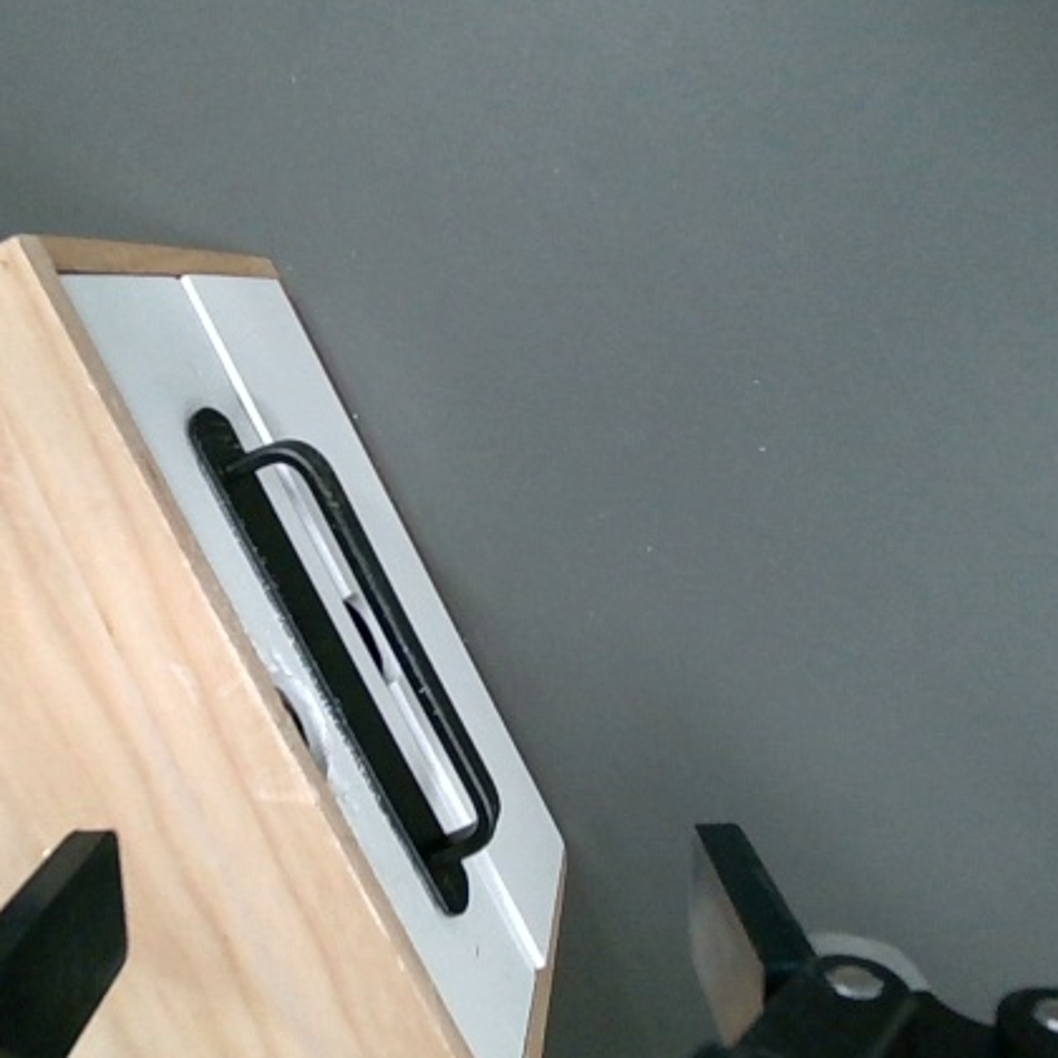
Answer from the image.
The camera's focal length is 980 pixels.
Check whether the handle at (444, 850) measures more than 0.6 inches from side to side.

yep

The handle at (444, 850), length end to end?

Around 17 centimeters, longest side.

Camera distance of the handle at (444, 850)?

Around 36 centimeters.

